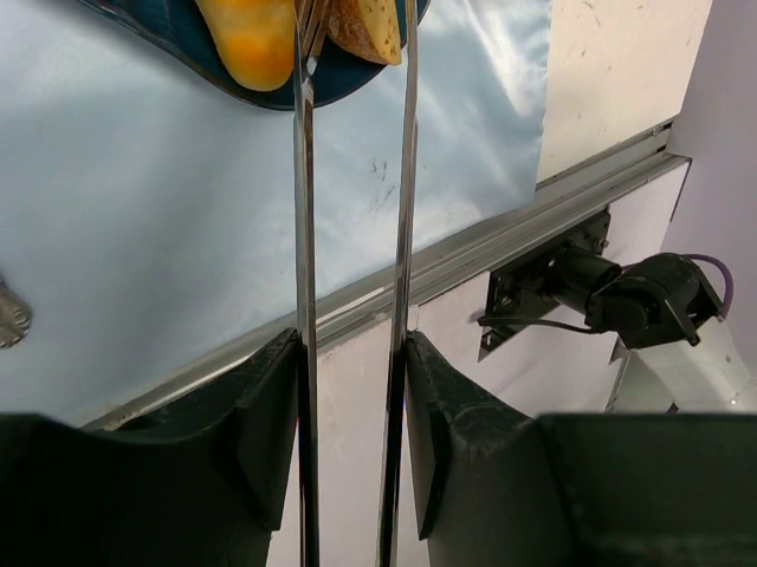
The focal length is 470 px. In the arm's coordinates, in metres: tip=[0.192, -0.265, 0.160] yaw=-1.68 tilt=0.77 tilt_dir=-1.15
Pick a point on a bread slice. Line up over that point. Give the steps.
Bread slice: at (363, 26)
Spot straight below the gripper: (188, 215)
Error right in the picture ≈ 0.074 m
Error up in the picture ≈ 0.088 m
Picture right, in the arm's axes = (cos(yaw), sin(yaw)) = (cos(-1.68), sin(-1.68)) = (-0.109, -0.994)
Picture up, in the arm's axes = (-sin(yaw), cos(yaw)) = (0.994, -0.109)
Move = error right · picture right + error up · picture up = 0.074 · (-0.109, -0.994) + 0.088 · (0.994, -0.109) = (0.079, -0.083) m
Goal = tip + move = (0.192, -0.265) + (0.079, -0.083) = (0.271, -0.348) m
Length of the move = √(0.079² + (-0.083)²) = 0.115 m
Lined up already (within 0.02 m)? 0.115 ≥ 0.02, so no
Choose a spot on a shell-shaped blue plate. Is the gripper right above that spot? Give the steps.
Shell-shaped blue plate: at (172, 24)
Spot straight below the gripper: (188, 215)
Error right in the picture ≈ 0.000 m
Error up in the picture ≈ 0.089 m
Picture right, in the arm's axes = (cos(yaw), sin(yaw)) = (cos(-1.68), sin(-1.68)) = (-0.109, -0.994)
Picture up, in the arm's axes = (-sin(yaw), cos(yaw)) = (0.994, -0.109)
Move = error right · picture right + error up · picture up = 0.000 · (-0.109, -0.994) + 0.089 · (0.994, -0.109) = (0.088, -0.010) m
Goal = tip + move = (0.192, -0.265) + (0.088, -0.010) = (0.280, -0.275) m
Length of the move = √(0.088² + (-0.010)²) = 0.089 m
Lined up (within 0.02 m)? 0.089 ≥ 0.02, so no
